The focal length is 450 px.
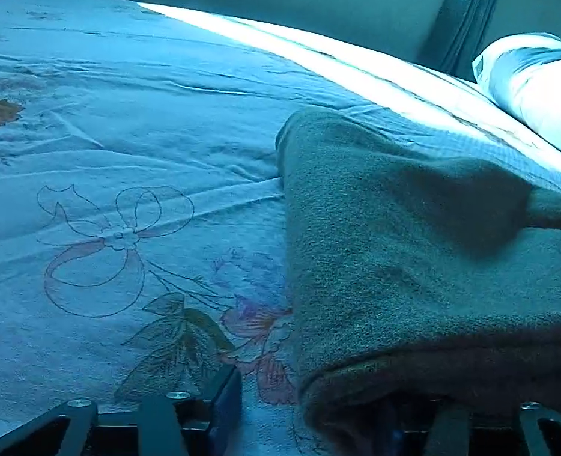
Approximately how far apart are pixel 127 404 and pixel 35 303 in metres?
0.063

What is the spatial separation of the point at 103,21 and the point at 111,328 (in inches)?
30.18

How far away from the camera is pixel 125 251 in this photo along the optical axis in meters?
0.211

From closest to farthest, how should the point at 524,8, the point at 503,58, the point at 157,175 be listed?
the point at 157,175
the point at 503,58
the point at 524,8

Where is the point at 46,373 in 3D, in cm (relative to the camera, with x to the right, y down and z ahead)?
(-8.3, 4.9, 13.7)

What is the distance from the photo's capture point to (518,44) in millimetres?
1071

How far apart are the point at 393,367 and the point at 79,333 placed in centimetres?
11.6

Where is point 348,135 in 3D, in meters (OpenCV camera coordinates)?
(0.039, -0.055, 0.259)

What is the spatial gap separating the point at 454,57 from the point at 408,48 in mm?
203

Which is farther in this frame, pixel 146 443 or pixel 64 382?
pixel 64 382

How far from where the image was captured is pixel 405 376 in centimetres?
12.0

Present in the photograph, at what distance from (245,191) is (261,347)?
0.455ft

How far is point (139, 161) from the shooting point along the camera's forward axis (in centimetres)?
30.0

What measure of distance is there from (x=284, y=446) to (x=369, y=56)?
109.5cm

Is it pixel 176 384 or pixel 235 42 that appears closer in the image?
pixel 176 384

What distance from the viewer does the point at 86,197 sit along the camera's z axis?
0.808 ft

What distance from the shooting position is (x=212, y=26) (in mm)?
917

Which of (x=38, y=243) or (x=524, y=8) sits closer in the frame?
(x=38, y=243)

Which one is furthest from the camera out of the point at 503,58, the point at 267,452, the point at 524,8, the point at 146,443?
the point at 524,8

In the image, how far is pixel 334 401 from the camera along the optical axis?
0.393 ft

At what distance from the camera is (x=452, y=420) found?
87 mm

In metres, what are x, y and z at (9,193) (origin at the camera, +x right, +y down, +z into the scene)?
(-0.161, -0.024, 0.233)

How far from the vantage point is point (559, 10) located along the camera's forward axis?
1.536 meters
